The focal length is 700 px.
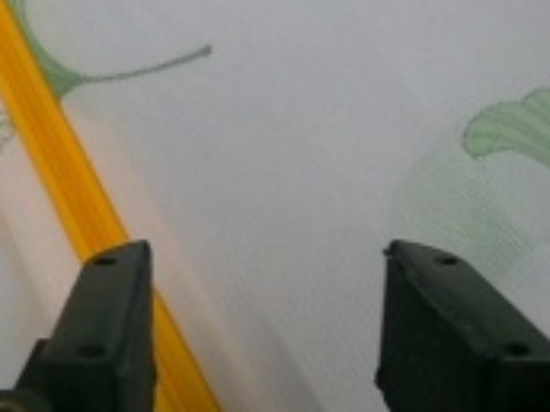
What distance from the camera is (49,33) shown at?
6.44 inches

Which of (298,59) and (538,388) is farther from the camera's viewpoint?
(298,59)

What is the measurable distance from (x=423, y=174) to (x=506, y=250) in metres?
0.026

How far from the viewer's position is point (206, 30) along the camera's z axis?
0.568ft

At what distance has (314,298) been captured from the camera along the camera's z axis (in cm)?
15.1

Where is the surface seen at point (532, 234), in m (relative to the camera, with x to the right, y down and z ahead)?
(0.060, 0.007, 0.168)

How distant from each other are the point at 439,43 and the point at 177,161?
77 mm

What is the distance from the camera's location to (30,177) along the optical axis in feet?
0.486

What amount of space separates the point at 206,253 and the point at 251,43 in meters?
0.057

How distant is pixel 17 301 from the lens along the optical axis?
5.37 inches

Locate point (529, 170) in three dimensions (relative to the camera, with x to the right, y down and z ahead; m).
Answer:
(0.061, -0.008, 0.175)

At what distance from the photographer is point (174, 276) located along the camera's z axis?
0.479ft

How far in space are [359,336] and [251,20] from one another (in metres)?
0.083

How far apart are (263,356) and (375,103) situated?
0.070 m

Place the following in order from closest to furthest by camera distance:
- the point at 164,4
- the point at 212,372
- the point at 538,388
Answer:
the point at 538,388
the point at 212,372
the point at 164,4

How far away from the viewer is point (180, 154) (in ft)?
0.520

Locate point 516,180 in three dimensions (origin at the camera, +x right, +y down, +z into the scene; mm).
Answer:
(57, -6, 174)

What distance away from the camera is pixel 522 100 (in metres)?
0.183

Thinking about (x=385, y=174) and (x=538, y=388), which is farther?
(x=385, y=174)

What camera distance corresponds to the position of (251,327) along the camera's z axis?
0.476 ft

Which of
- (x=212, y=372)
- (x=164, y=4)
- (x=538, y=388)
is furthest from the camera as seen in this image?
(x=164, y=4)
